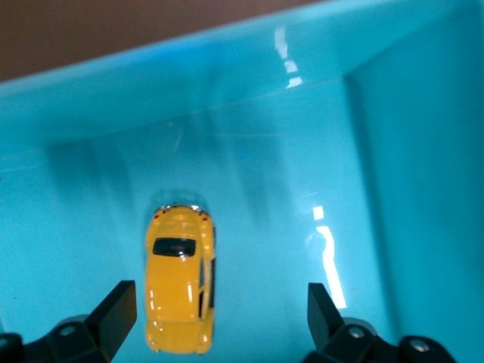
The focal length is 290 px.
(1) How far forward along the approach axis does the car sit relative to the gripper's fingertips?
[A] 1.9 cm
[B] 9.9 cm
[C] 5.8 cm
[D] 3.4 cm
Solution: A
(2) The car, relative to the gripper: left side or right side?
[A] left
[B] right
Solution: A
